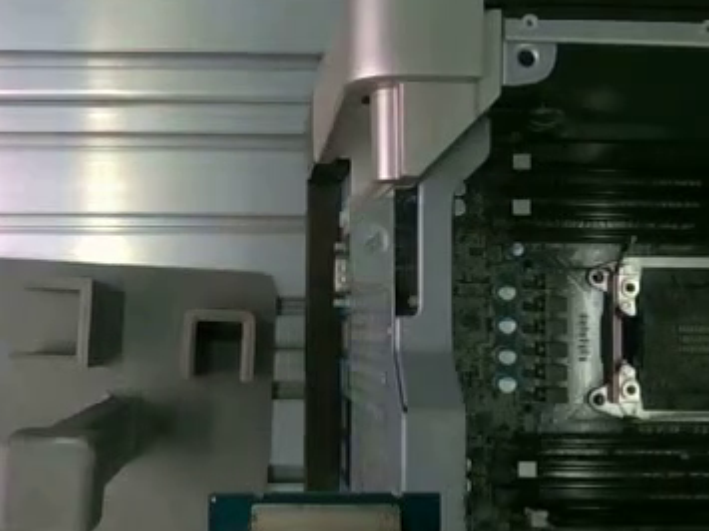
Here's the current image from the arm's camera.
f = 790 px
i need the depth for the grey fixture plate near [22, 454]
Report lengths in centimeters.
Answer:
21.9cm
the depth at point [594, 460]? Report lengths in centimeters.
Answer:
36.8cm
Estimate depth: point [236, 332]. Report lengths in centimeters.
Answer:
34.6cm
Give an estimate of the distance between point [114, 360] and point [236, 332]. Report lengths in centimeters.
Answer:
6.2cm
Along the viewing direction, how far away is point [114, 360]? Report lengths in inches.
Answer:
14.1in
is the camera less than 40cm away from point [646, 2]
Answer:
yep
